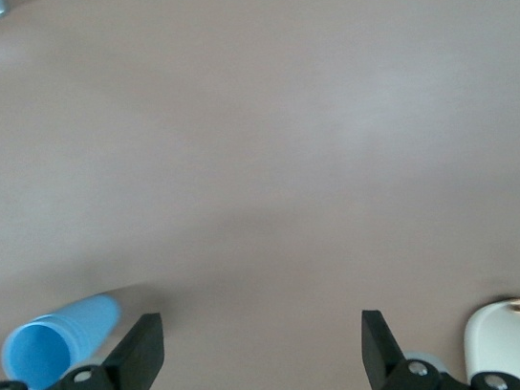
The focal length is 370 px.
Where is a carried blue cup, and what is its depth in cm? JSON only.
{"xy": [29, 351], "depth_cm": 43.5}
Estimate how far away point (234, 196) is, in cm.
52.8
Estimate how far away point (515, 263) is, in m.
0.521
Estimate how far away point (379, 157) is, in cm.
51.6
